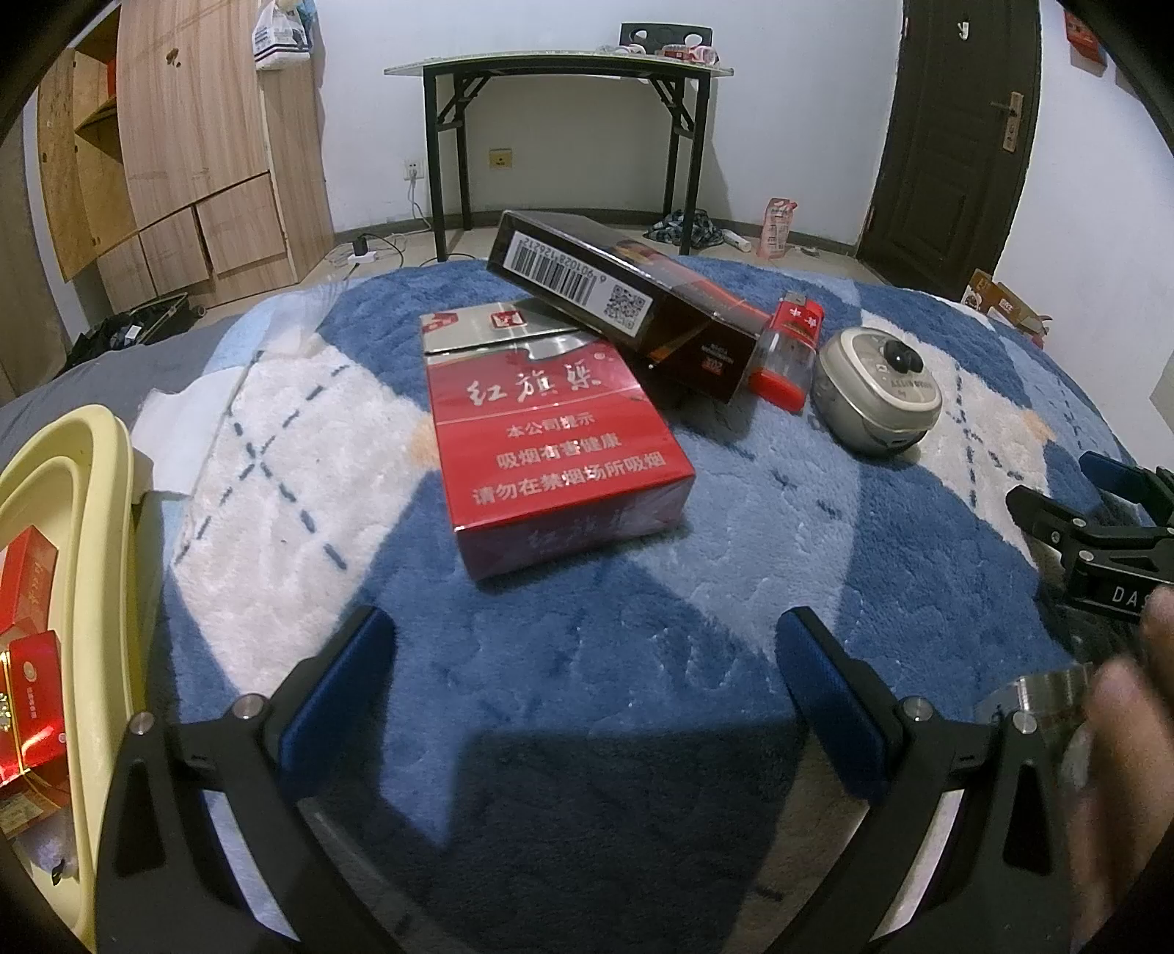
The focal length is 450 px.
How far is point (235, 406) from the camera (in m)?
0.15
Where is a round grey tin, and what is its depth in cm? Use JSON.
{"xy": [877, 392], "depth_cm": 12.3}
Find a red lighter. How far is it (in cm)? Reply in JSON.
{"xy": [789, 352], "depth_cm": 15.9}
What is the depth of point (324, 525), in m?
0.12
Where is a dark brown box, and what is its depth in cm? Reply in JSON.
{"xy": [624, 309], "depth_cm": 12.6}
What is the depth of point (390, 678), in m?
0.10
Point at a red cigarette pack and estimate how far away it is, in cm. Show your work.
Location: (557, 448)
Opposite edges: (438, 452), (646, 395)
Size in pixels = sqrt((646 - 438)^2 + (452 - 395)^2) = 216 px
True size: about 5.6 cm
Depth = focal length * true size / size in pixels = 450 * 5.6 / 216 = 11.7 cm
